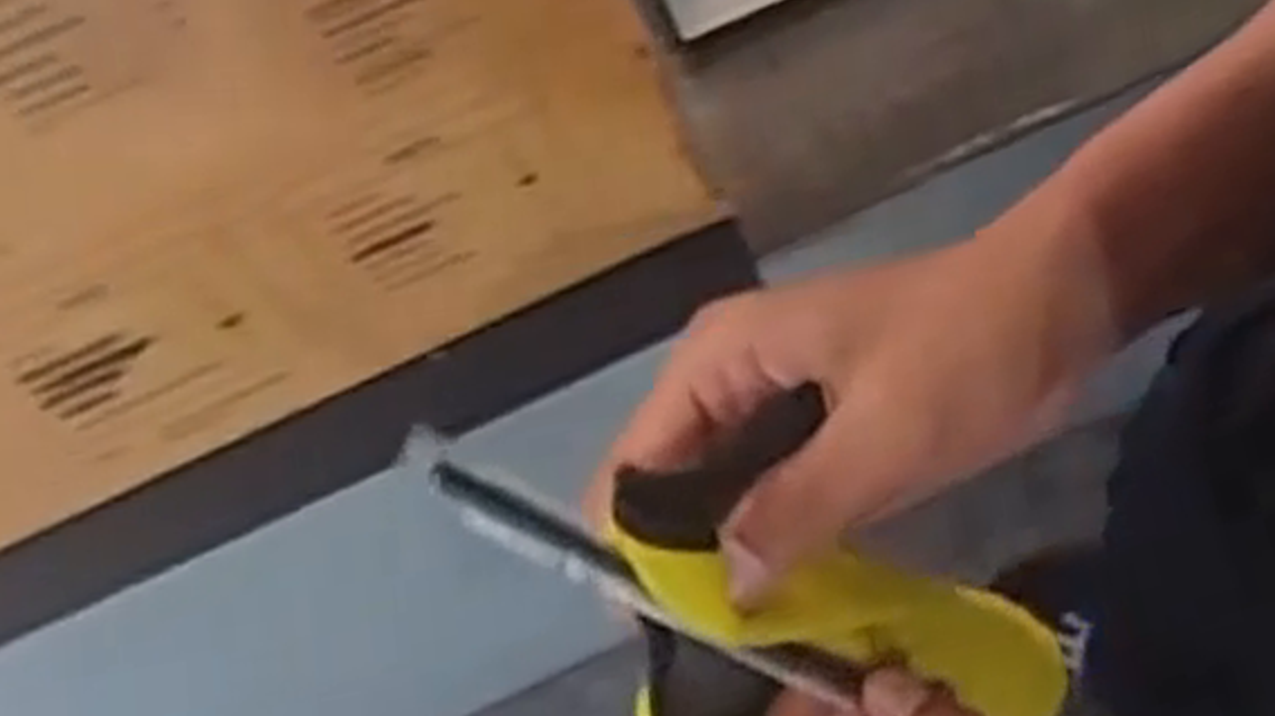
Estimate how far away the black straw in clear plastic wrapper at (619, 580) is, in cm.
38.9
